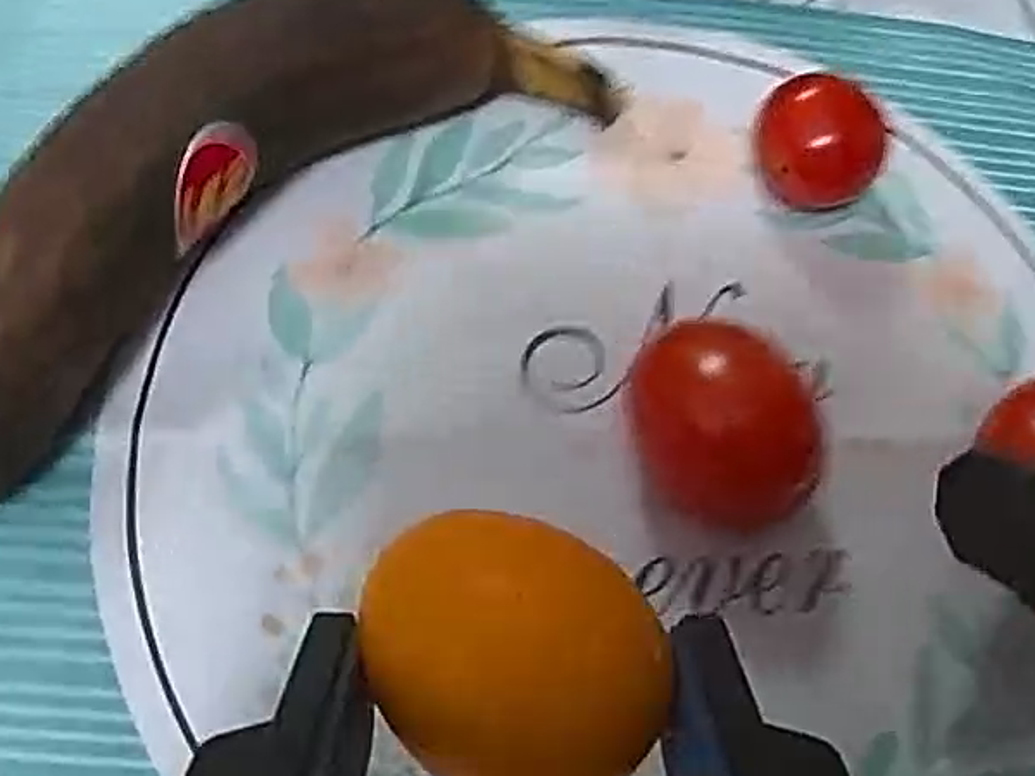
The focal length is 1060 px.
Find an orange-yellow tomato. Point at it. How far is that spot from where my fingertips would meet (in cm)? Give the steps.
Where the fingertips would meet: pixel (497, 657), depth: about 13.1 cm
Orange-yellow tomato: pixel (516, 663), depth: about 10.7 cm
Forward = object depth - fingertip depth = 10.7 - 13.1 = -2.4 cm
Right of the fingertips: about 0.2 cm
Down from the fingertips: about -0.6 cm
Total distance = sqrt(forward^2 + right^2 + down^2) = sqrt((-2.4)^2 + 0.2^2 + (-0.6)^2) = 2.5 cm
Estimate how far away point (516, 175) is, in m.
0.205
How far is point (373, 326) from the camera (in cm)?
18.8
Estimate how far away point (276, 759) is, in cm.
9.0
